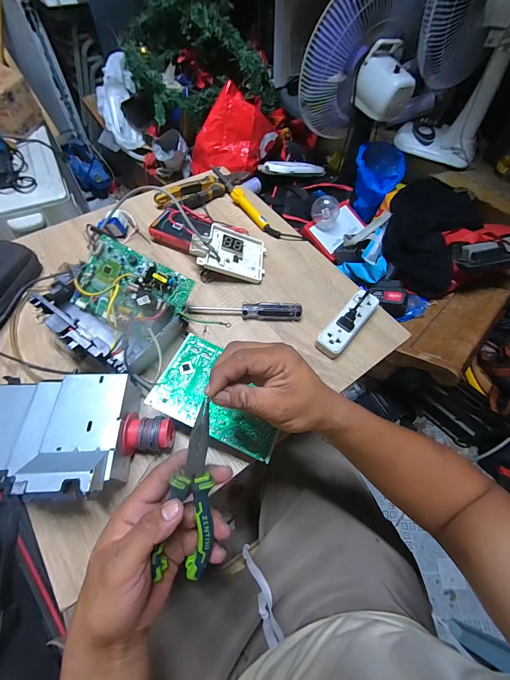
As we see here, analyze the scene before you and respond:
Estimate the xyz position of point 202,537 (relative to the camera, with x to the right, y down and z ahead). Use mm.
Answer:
(-47, 177, 256)

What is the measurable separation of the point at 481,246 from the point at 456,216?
0.436 feet

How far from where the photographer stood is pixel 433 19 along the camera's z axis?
0.678 metres

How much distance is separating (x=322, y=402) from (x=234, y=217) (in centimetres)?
48.3

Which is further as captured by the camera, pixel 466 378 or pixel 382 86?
pixel 466 378

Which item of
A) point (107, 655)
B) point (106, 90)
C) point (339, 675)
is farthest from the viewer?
point (106, 90)

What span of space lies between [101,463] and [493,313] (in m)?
0.982

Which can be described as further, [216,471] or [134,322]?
[134,322]

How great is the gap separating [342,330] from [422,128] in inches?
38.23

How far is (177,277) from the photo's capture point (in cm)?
45.0

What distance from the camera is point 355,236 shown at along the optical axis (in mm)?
895

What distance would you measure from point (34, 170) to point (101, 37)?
70.4cm

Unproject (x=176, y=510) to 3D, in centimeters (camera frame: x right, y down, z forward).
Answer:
(-6.6, 14.2, 23.8)

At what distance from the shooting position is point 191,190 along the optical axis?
2.056ft

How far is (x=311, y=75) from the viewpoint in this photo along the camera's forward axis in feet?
2.706

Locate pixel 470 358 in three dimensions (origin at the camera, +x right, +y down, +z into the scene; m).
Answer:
(0.551, 0.046, 0.729)

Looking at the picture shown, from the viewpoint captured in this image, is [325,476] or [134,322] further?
[325,476]

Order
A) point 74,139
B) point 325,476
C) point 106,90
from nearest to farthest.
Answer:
point 325,476
point 106,90
point 74,139

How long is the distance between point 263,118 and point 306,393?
44.76 inches

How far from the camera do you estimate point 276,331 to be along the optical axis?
0.489 m

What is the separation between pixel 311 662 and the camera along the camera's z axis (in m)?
0.310

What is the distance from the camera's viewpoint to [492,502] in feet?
0.976

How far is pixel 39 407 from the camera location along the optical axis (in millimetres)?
354
